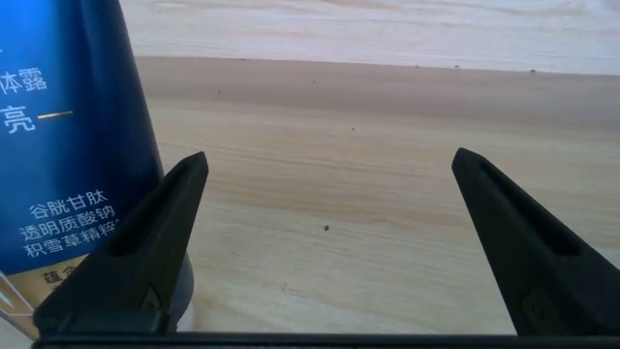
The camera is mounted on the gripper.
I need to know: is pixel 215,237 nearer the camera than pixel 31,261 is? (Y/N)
N
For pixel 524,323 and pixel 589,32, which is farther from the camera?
pixel 589,32
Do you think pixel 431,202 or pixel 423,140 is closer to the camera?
pixel 431,202
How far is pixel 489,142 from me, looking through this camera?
approx. 25.3cm
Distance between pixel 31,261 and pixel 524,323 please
approx. 13.6cm
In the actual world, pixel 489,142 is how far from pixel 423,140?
approx. 5.1cm
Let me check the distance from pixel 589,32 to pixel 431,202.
approx. 28.9cm
